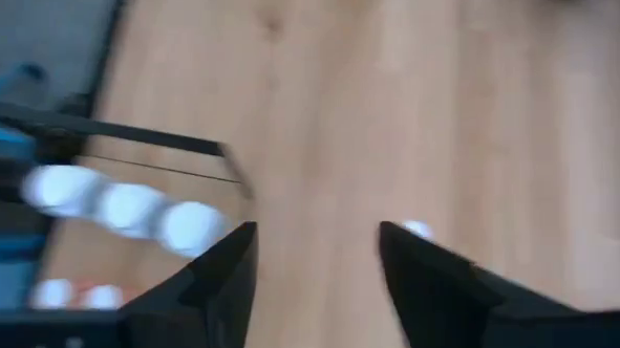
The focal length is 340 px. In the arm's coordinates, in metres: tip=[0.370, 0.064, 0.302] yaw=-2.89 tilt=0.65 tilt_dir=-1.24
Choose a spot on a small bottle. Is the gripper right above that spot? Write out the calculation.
Small bottle: at (61, 188)
Where the gripper would land: (307, 270)
Offset right in the image ≈ -0.223 m
Offset up in the image ≈ 0.068 m
Image right, in the arm's axes = (cos(yaw), sin(yaw)) = (cos(-2.89), sin(-2.89)) = (-0.969, -0.249)
Image up, in the arm's axes = (-sin(yaw), cos(yaw)) = (0.249, -0.969)
Move = offset right × image right + offset up × image up = -0.223 × (-0.969, -0.249) + 0.068 × (0.249, -0.969) = (0.233, -0.010) m
Goal = tip + move = (0.370, 0.064) + (0.233, -0.010) = (0.603, 0.054) m
Distance to move = √(0.233² + (-0.010)²) = 0.233 m
Lined up (within 0.02 m)? 0.233 ≥ 0.02, so no
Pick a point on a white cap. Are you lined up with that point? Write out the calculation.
White cap: at (192, 224)
Where the gripper would land: (307, 270)
Offset right in the image ≈ -0.101 m
Offset up in the image ≈ 0.034 m
Image right, in the arm's axes = (cos(yaw), sin(yaw)) = (cos(-2.89), sin(-2.89)) = (-0.969, -0.249)
Image up, in the arm's axes = (-sin(yaw), cos(yaw)) = (0.249, -0.969)
Move = offset right × image right + offset up × image up = -0.101 × (-0.969, -0.249) + 0.034 × (0.249, -0.969) = (0.106, -0.008) m
Goal = tip + move = (0.370, 0.064) + (0.106, -0.008) = (0.476, 0.056) m
Distance to move = √(0.106² + (-0.008)²) = 0.106 m
Lined up (within 0.02 m)? 0.106 ≥ 0.02, so no
